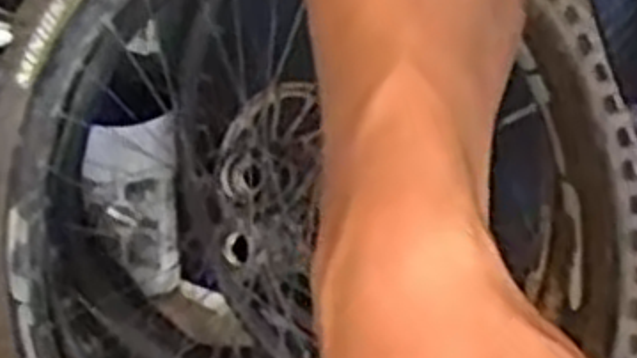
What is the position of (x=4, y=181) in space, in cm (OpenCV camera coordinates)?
(-30.4, 0.3, 114.6)

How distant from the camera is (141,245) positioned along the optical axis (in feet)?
4.760

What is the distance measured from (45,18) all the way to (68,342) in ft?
1.036

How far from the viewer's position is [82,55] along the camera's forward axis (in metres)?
1.135

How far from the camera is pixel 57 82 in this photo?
1139 mm

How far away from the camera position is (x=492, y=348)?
0.978ft

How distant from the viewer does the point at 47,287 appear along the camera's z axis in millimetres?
1163

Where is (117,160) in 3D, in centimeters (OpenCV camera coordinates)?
(-22.0, -2.0, 130.5)

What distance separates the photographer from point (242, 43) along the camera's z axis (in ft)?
3.707

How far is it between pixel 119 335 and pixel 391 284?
0.917 metres

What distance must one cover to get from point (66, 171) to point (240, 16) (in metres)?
0.264

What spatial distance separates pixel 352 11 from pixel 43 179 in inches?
33.05

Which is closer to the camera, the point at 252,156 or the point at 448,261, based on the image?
the point at 448,261

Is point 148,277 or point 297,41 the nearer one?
point 297,41

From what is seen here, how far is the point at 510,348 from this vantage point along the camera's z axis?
0.979ft

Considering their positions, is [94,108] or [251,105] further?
[94,108]

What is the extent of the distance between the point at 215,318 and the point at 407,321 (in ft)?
3.686

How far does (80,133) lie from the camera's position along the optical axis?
1241 millimetres

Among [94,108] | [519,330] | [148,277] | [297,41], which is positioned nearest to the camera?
[519,330]

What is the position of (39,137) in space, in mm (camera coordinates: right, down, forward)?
(-272, -41, 1157)

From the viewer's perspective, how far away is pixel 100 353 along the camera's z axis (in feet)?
3.849

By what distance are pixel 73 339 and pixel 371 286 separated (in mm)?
899

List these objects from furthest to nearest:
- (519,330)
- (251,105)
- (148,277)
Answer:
(148,277) → (251,105) → (519,330)
